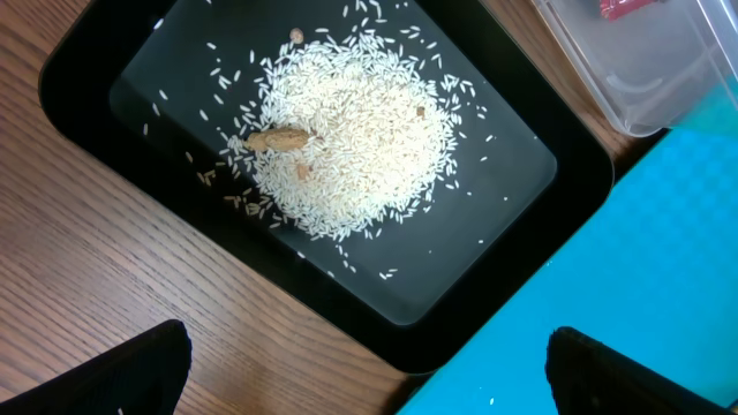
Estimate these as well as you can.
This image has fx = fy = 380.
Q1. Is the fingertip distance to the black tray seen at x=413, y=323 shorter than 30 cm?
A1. yes

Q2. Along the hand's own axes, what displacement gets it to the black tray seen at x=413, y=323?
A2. right: 3.3 cm, down: 12.6 cm, forward: 14.1 cm

